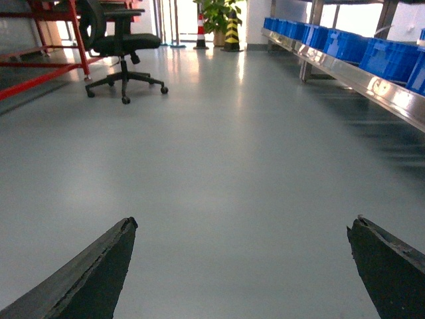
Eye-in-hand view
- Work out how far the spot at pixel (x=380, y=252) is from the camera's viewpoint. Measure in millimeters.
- 81 mm or so.
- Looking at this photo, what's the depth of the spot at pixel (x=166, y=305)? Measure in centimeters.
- Roughly 66.7 cm from the viewpoint.
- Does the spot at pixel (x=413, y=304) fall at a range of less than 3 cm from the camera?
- no
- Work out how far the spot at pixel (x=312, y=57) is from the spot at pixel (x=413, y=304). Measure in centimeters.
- Estimated: 218.1 cm.
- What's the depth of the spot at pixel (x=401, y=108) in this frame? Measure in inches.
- Somewhere near 40.9 in.
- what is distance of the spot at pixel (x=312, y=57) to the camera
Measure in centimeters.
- It's about 196.9 cm away.
